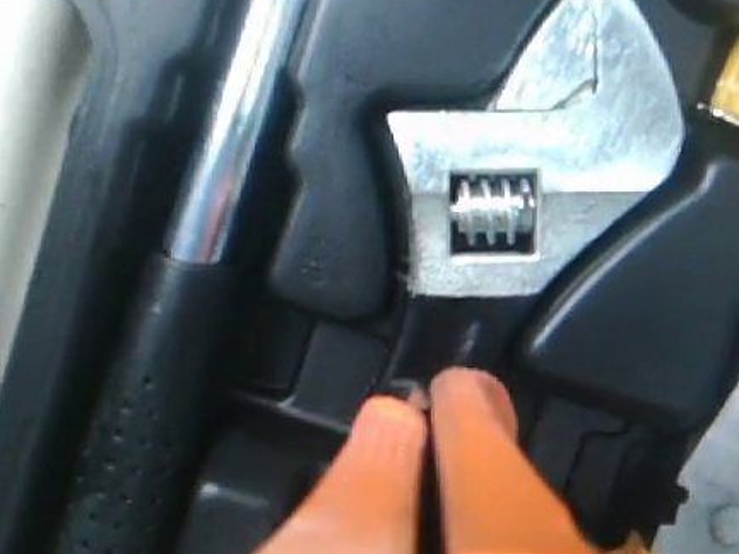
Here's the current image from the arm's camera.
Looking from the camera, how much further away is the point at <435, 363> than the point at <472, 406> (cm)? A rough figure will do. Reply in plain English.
The difference in camera distance, the point at <435, 363> minus the point at <472, 406>, is 4 centimetres.
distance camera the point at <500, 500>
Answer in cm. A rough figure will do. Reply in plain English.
The point at <500, 500> appears at a camera distance of 8 centimetres.
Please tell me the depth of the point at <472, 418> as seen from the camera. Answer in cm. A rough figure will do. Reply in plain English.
The distance from the camera to the point at <472, 418> is 10 centimetres.
